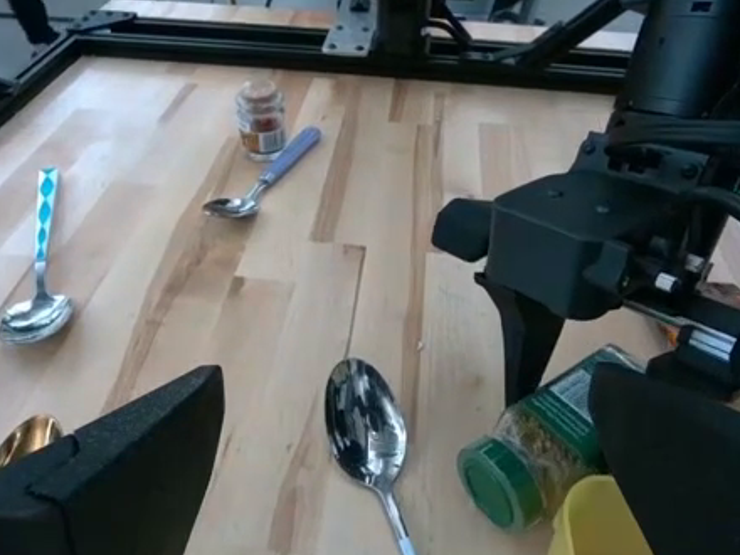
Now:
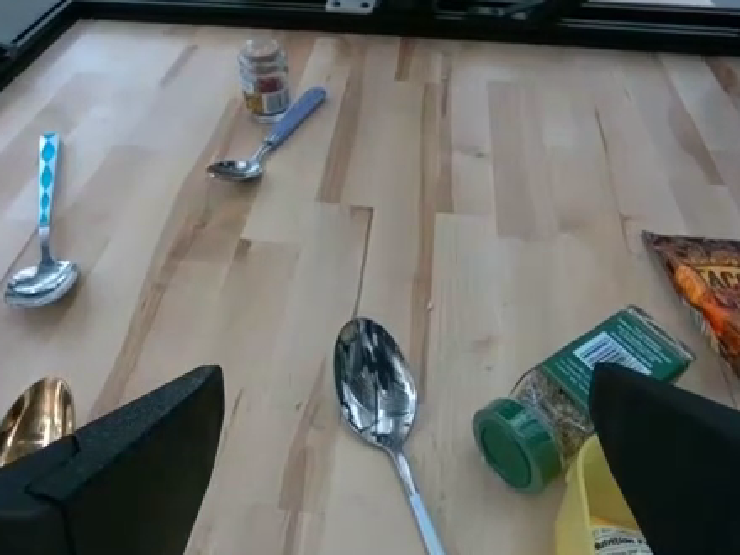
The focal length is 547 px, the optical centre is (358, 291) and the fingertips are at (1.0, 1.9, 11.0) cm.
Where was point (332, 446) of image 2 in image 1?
[321, 487]
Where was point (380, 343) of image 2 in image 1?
[371, 384]
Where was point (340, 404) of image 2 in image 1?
[331, 445]
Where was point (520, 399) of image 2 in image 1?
[503, 437]
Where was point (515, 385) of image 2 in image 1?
[497, 423]
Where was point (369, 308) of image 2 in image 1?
[360, 348]
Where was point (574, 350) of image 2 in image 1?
[551, 387]
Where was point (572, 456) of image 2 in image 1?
[555, 496]
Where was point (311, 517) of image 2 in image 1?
out of view
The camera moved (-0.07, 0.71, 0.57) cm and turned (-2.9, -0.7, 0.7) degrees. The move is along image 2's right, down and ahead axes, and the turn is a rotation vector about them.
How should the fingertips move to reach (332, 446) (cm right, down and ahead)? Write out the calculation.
Same point in image 1: (321, 487)
Lens distortion: small
Without the rotation = (321, 487) rotated by (2.9, 0.7, -0.7) degrees = (330, 457)
Disparity in y = 457 - 446 = 11 px
Pixels from centre = 457 - 291 = 166 px
Depth = (focal length × move down - pixels from centre × move ahead) / disparity = (547 × 0.71 - 166 × 0.57) / 11 = (388.37 - 94.62) / 11 = 293.75 / 11 = 26.7 cm
Right of the camera = (x - centre x) × depth / focal length = (332 - 358) × 26.7 / 547 = -1.3 cm
Down from the camera = (y - centre y) × depth / focal length = (446 - 291) × 26.7 / 547 = 7.6 cm
Offset = (right, down, depth) - fingertips = (-1.3, 7.6, 26.7) - (1.0, 1.9, 11.0) = (-2.3, 5.7, 15.7) cm
Between the fingers? no
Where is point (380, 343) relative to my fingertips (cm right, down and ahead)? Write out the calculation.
Same point in image 1: (371, 384)
Lens distortion: small
Without the rotation = (371, 384) rotated by (2.9, 0.7, -0.7) degrees = (379, 356)
Disparity in y = 356 - 343 = 13 px
Pixels from centre = 356 - 291 = 65 px
Depth = (focal length × move down - pixels from centre × move ahead) / disparity = (547 × 0.71 - 65 × 0.57) / 13 = (388.37 - 37.05) / 13 = 351.32 / 13 = 27.0 cm
Right of the camera = (x - centre x) × depth / focal length = (380 - 358) × 27.0 / 547 = 1.1 cm
Down from the camera = (y - centre y) × depth / focal length = (343 - 291) × 27.0 / 547 = 2.6 cm
Offset = (right, down, depth) - fingertips = (1.1, 2.6, 27.0) - (1.0, 1.9, 11.0) = (0.1, 0.7, 16.0) cm
Between the fingers? no
